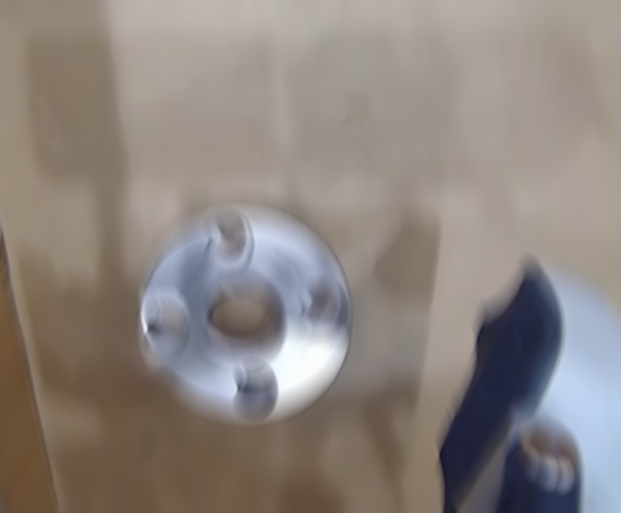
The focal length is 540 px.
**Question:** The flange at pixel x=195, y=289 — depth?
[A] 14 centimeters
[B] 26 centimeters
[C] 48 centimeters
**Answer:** A

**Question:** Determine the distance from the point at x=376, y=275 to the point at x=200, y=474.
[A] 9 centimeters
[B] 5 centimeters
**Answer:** A

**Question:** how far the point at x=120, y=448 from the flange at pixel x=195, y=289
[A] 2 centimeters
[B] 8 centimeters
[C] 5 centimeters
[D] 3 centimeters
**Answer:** B

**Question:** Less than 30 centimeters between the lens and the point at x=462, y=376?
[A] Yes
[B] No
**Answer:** A

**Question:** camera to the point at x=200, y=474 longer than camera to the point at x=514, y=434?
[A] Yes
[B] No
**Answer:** A

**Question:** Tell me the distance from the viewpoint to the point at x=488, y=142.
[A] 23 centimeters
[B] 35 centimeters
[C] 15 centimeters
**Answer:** C

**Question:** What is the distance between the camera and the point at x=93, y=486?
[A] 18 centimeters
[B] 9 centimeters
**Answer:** A

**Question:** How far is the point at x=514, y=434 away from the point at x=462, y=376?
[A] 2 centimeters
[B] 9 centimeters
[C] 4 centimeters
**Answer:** B

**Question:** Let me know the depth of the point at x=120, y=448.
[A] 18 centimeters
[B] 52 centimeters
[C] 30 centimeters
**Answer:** A

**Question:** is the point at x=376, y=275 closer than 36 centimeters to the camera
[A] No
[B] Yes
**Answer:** B

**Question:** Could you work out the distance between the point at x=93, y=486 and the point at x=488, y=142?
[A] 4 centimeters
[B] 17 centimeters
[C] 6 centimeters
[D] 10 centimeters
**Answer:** B

